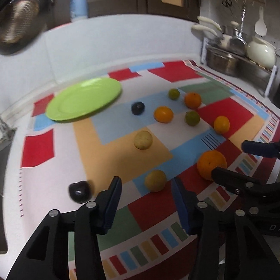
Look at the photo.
**How much deeper does point (78,158) sit in the image than the yellowish fruit @ (156,180)?
[a] 4 in
[b] 2 in**
b

**Depth reading at point (72,187)?
[a] 46 in
[b] 11 in
[c] 5 in
[d] 22 in**
c

**Give me the range from the camera to point (70,63).
[a] 14 in
[b] 8 in
[c] 24 in**
a

**Which one is less deep in the scene, point (85,66) or the dark plum @ (79,192)?
[a] the dark plum @ (79,192)
[b] point (85,66)**
a

**Give the depth of point (135,57) relative to the camera.
[a] 18 in
[b] 11 in
[c] 6 in
[d] 4 in**
a

**Tell me the distance between the camera and point (227,91).
[a] 20 in
[b] 14 in**
b

**From this vantage point, how far off is point (159,183)?
[a] 3 in
[b] 6 in**
b

